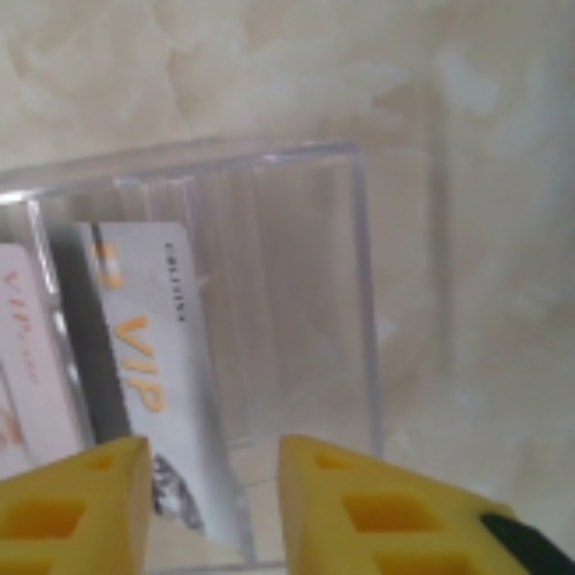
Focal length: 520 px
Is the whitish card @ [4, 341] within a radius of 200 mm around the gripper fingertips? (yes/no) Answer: Yes.
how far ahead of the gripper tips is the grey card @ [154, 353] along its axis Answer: About 36 mm.
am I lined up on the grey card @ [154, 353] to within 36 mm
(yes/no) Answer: Yes.
